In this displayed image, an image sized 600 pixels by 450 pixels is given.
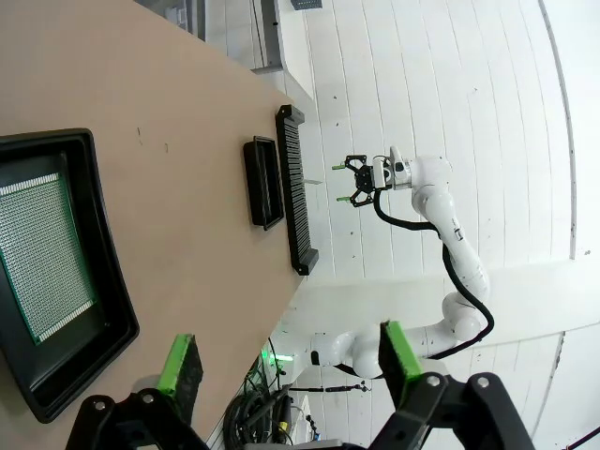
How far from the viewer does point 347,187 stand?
2.05 meters

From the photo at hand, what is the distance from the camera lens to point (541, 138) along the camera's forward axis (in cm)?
173.8

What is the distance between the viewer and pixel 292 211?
922 mm

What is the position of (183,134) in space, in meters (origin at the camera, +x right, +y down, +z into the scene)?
(-0.155, -0.127, 0.427)

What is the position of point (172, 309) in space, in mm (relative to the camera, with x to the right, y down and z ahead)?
(-151, 98, 383)

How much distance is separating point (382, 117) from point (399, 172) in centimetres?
118.1

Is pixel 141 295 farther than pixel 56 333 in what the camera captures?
Yes

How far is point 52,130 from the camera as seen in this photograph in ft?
0.68

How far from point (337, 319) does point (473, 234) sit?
104.1 centimetres

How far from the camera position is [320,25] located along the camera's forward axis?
1900mm

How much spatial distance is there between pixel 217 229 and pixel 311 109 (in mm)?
1691

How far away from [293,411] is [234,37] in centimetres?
223.1

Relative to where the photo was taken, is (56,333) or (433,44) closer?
(56,333)

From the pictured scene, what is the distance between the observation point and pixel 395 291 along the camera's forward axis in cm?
206.6

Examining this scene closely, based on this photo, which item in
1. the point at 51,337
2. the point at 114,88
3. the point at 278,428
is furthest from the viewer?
the point at 278,428

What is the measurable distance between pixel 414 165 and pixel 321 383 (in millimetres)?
1952

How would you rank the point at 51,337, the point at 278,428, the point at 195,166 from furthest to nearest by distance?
the point at 278,428
the point at 195,166
the point at 51,337

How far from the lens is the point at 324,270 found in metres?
2.19

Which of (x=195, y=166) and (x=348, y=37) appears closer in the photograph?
(x=195, y=166)

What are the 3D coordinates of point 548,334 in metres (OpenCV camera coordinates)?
(1.771, 0.745, 1.850)

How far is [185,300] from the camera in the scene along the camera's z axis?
16.21 inches

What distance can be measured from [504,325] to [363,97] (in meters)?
1.76

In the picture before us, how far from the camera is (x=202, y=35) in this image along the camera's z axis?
6.728 feet
